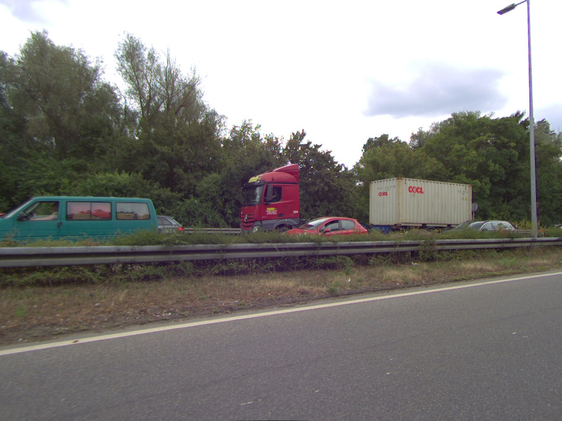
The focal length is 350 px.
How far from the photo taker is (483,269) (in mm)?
8815

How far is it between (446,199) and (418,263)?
518 inches

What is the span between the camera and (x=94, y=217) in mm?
9811

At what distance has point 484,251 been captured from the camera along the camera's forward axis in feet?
38.9

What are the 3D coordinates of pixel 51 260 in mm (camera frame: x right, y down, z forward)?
(-3744, 784, 5569)

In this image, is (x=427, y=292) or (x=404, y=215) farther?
(x=404, y=215)

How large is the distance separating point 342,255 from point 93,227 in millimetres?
6908

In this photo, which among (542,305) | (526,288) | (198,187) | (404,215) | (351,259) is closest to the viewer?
(542,305)

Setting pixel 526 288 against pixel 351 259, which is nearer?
pixel 526 288

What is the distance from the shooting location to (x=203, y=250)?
6914mm

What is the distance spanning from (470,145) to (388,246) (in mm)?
36933

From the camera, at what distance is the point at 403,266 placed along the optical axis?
30.1 ft

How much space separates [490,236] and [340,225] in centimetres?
525

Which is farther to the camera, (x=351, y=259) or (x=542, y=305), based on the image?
(x=351, y=259)

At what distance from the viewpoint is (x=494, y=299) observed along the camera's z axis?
6033mm

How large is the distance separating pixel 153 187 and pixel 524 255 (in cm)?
2154

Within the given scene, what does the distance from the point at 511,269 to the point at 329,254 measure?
15.7ft

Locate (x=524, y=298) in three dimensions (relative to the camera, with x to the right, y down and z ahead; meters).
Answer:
(4.35, 1.51, 6.25)

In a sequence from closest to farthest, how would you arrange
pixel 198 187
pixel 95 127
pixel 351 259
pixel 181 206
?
pixel 351 259 < pixel 181 206 < pixel 198 187 < pixel 95 127

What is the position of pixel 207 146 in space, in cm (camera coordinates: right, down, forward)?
(-667, -559, 3116)

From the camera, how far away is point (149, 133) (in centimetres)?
2737

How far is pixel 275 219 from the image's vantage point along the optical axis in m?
15.8

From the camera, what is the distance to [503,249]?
12244 mm
